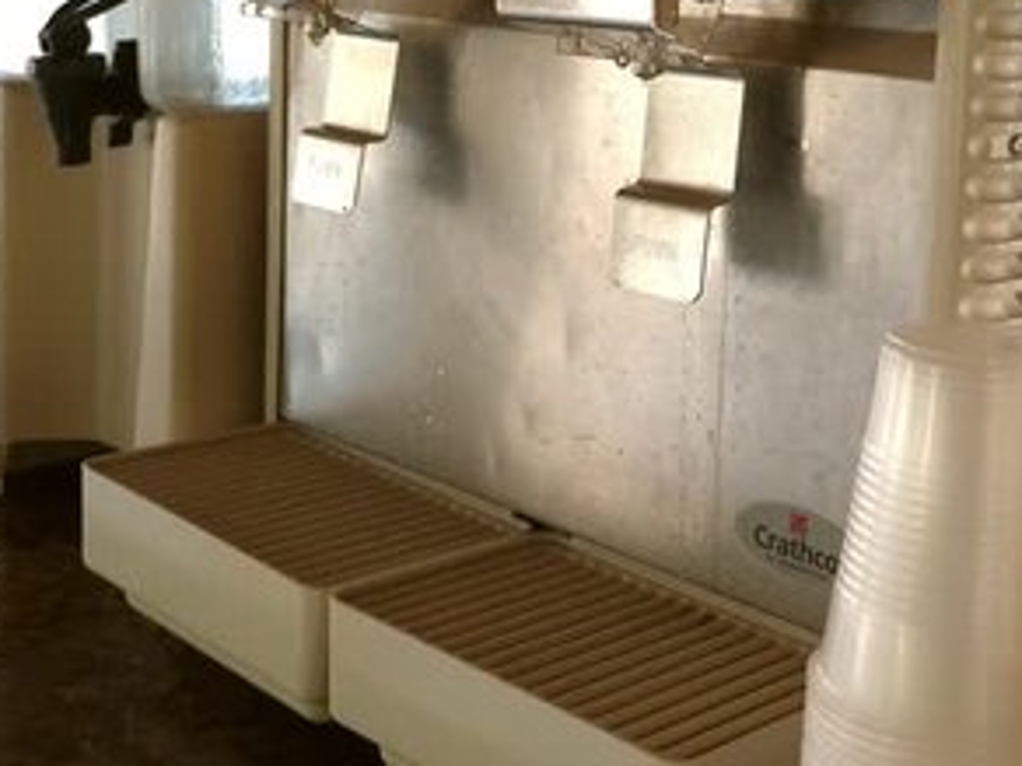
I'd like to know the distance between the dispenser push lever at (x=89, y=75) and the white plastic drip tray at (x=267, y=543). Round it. 30 cm.
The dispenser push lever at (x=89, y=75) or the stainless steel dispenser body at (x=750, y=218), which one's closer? The stainless steel dispenser body.
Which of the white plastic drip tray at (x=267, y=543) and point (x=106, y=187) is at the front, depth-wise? The white plastic drip tray at (x=267, y=543).
